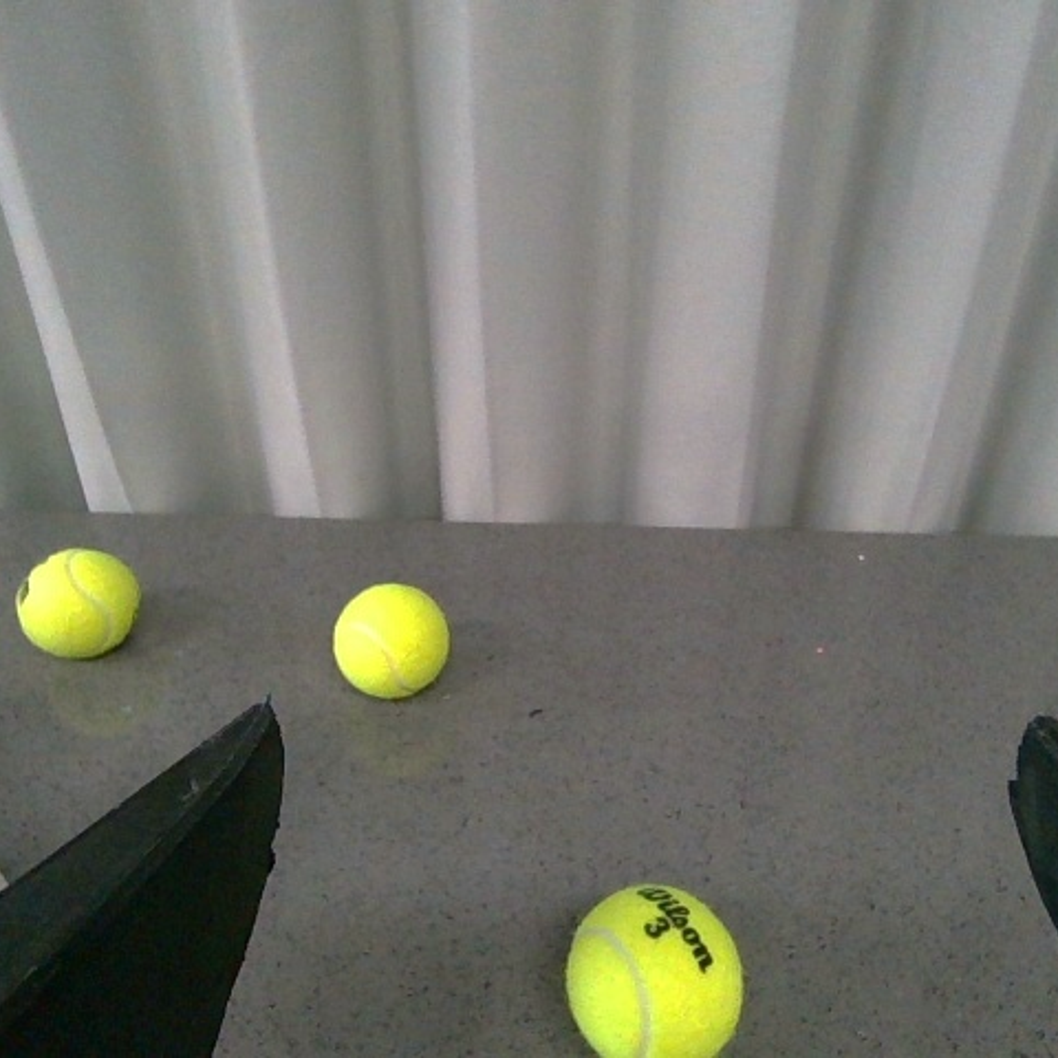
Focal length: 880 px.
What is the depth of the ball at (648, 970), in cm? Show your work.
Real span ≈ 6.9 cm
Opposite edges: (565, 970), (743, 970)
Span in the image = 743 − 565 = 178 px
Distance = focal length × real span ÷ span in the image = 880 × 6.9 ÷ 178 = 34.1 cm
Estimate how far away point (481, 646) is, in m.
0.57
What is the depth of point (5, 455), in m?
0.71
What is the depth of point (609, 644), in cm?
57.6
